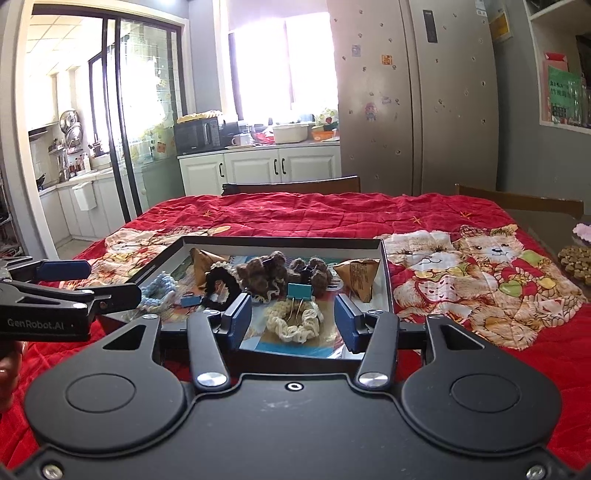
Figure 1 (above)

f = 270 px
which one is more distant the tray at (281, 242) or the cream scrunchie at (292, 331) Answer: The tray
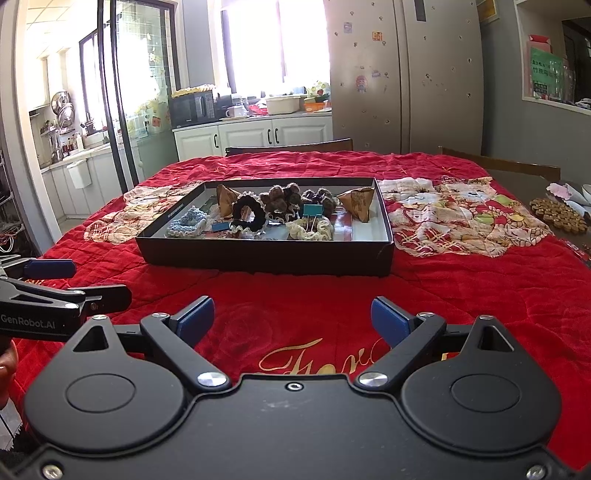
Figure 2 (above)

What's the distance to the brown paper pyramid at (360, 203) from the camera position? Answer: 38.9 centimetres
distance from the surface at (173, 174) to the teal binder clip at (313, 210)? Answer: 54.2 centimetres
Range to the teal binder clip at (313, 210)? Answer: 37.1 centimetres
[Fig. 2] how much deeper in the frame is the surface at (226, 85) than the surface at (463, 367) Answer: 216.6 centimetres
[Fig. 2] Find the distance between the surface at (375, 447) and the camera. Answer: 3.6 centimetres
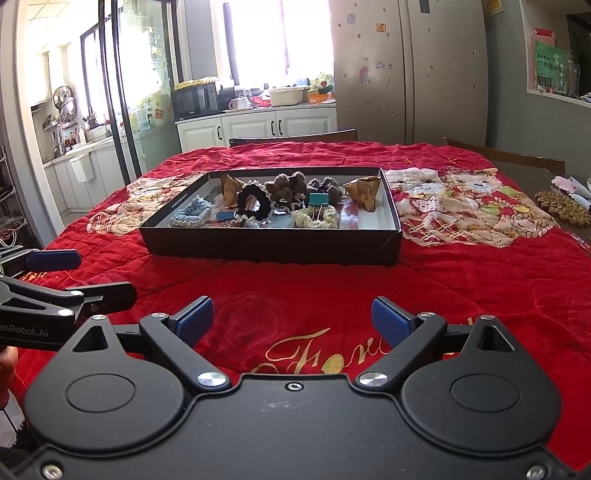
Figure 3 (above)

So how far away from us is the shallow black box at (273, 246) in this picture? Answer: 29.2 centimetres
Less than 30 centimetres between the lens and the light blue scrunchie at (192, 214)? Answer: No
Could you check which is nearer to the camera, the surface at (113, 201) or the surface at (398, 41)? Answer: The surface at (113, 201)
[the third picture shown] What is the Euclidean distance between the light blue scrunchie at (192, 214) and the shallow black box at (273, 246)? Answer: 18.1 centimetres
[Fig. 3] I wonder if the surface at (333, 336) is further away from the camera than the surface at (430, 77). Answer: No
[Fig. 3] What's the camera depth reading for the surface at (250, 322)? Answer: 22.6 centimetres
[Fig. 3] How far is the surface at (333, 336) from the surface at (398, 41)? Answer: 153.7 centimetres
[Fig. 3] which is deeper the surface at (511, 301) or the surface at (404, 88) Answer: The surface at (404, 88)
